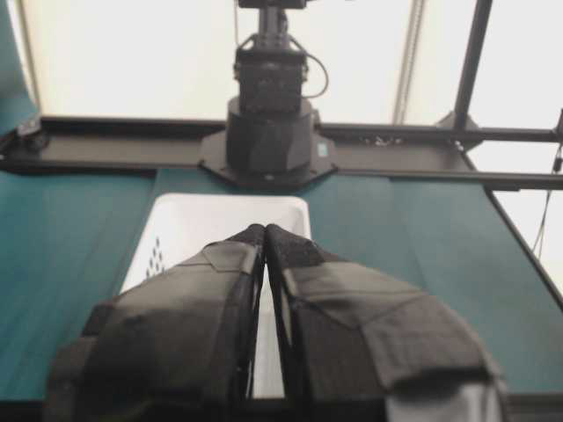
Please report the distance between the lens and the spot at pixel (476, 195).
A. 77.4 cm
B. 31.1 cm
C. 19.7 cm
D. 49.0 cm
A.
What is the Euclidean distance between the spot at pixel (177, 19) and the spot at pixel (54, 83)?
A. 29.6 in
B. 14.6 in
B.
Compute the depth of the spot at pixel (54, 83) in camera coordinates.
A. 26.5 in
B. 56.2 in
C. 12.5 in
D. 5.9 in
B.
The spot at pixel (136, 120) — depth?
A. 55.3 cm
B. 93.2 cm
B.
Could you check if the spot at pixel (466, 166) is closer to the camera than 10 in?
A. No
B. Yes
A.
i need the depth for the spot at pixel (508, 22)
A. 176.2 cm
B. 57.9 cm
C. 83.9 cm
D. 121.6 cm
D.
